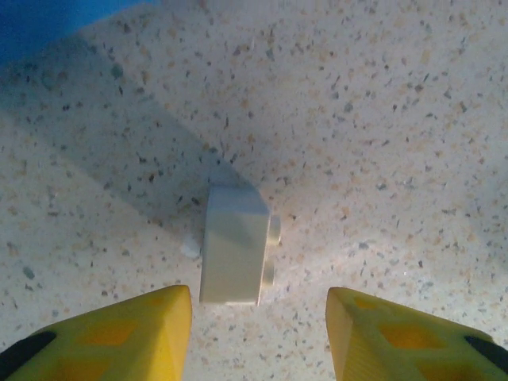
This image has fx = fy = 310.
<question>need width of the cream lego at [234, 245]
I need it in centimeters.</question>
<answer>1.9 centimeters.</answer>
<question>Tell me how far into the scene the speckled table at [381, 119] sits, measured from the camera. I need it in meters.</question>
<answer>0.121 meters.</answer>
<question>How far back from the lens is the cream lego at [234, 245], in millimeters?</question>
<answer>93 millimeters.</answer>
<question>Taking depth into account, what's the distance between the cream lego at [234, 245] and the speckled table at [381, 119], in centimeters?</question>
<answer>7.7 centimeters.</answer>
